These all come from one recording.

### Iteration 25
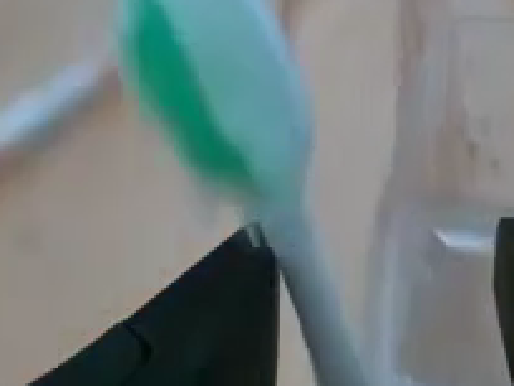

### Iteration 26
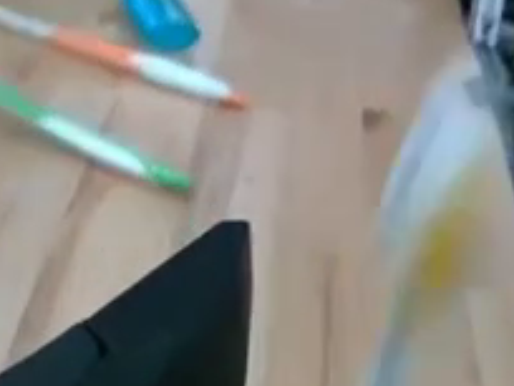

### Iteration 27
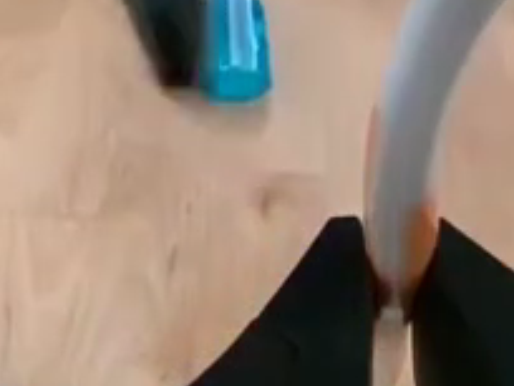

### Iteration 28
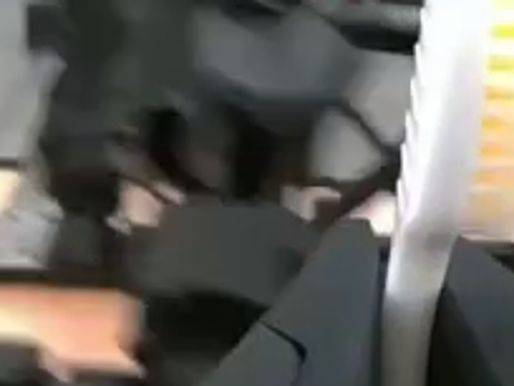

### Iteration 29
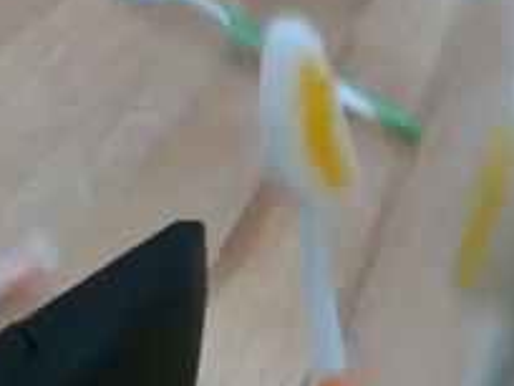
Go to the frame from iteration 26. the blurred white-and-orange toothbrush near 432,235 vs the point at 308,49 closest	blurred white-and-orange toothbrush near 432,235
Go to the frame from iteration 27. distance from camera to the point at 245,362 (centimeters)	6.9
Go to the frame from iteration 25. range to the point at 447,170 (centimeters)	26.3
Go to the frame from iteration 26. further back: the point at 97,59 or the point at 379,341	point at 97,59
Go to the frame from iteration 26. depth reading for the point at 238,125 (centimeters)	45.7
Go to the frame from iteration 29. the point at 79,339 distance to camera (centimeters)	7.4
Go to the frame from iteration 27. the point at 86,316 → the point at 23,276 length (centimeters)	3.2
